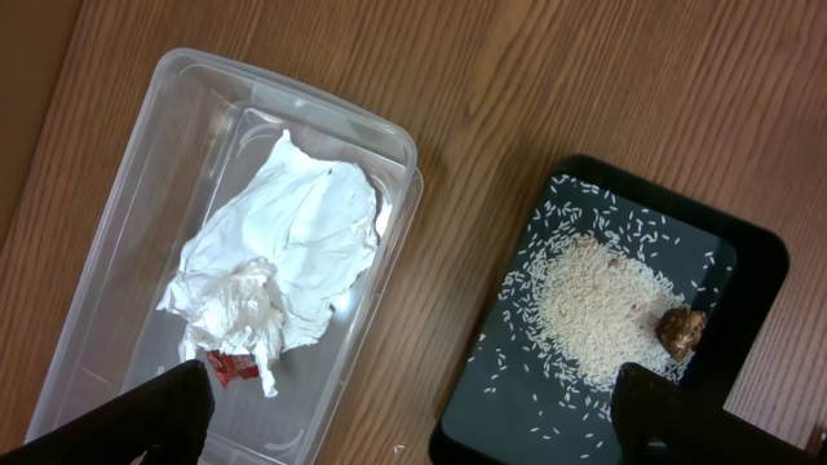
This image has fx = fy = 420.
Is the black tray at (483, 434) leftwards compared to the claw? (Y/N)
N

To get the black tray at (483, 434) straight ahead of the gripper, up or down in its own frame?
down

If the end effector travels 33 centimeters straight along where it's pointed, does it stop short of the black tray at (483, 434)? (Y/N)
N

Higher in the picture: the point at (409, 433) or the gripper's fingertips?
the gripper's fingertips

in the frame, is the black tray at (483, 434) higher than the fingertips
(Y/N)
N

